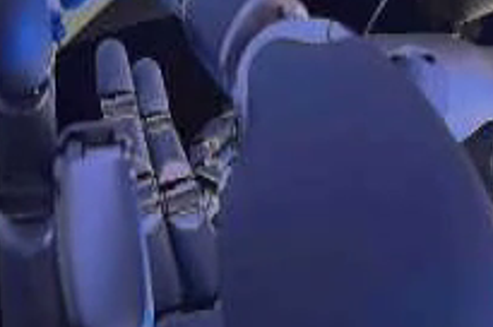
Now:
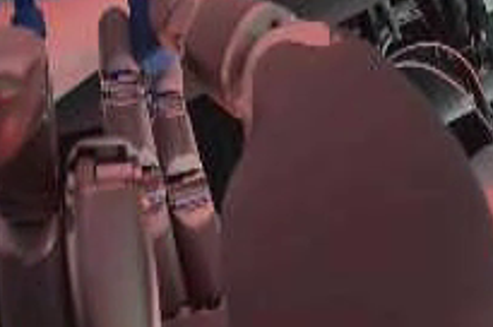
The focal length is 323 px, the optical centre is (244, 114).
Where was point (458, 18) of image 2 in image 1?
out of view
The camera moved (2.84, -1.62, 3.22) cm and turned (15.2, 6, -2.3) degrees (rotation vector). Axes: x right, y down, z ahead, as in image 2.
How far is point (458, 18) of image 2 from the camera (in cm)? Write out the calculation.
In image 1: out of view, so can't triangulate
Depth ≈ 48.6 cm
